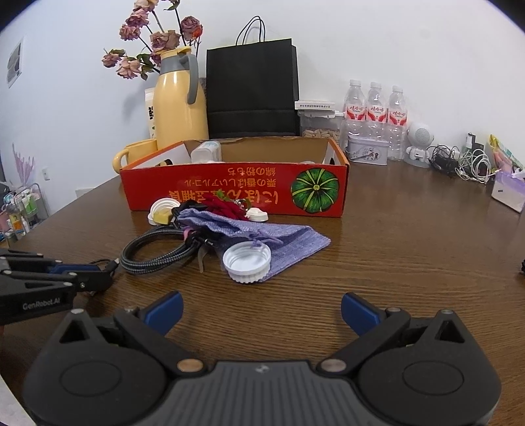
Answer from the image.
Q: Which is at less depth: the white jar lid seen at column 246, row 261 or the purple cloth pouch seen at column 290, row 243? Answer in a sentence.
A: Out of the white jar lid seen at column 246, row 261 and the purple cloth pouch seen at column 290, row 243, closest to the camera is the white jar lid.
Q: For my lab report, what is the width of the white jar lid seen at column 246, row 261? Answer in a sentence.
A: Side to side, the width of the white jar lid seen at column 246, row 261 is about 3.9 centimeters.
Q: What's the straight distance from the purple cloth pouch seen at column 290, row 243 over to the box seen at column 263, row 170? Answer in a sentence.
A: The distance from the purple cloth pouch seen at column 290, row 243 to the box seen at column 263, row 170 is 9.8 centimeters.
